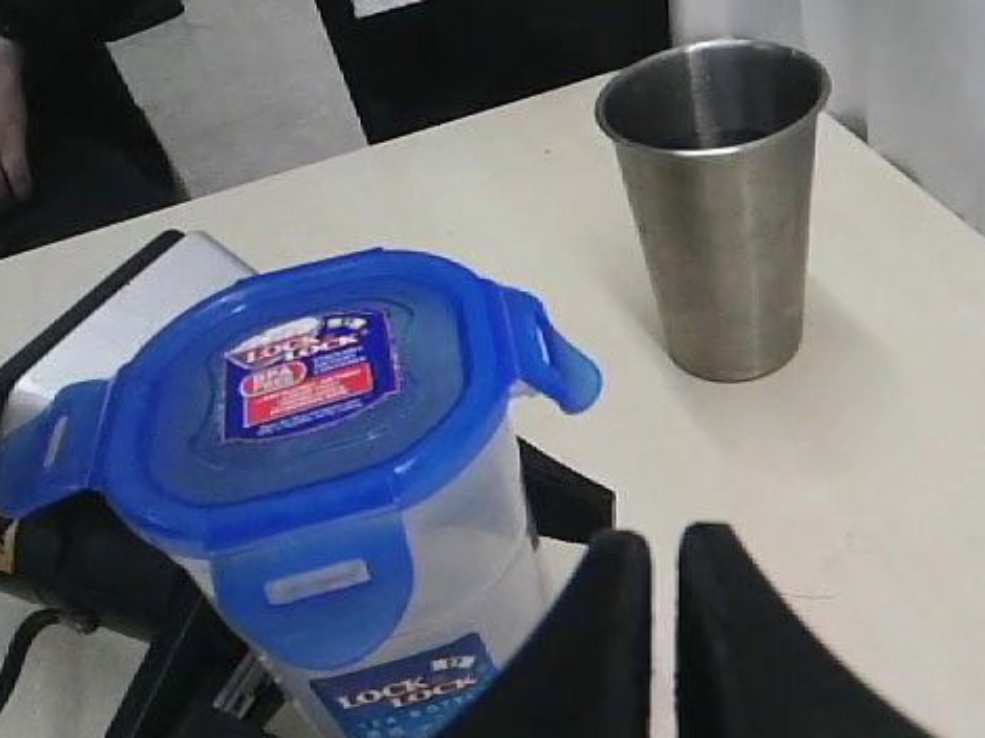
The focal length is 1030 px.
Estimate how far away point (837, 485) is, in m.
0.394
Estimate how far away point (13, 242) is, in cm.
89.1
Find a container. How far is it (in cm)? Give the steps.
Position in the image: (309, 443)
Opposite edges: (216, 603), (453, 265)
Apparent size = √((453 - 216)² + (603 - 265)²) = 413 px
Real size ≈ 7.8 cm
Depth = focal length · real size / apparent size = 1030 · 7.8 / 413 = 19.5 cm
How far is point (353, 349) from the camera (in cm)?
20.2
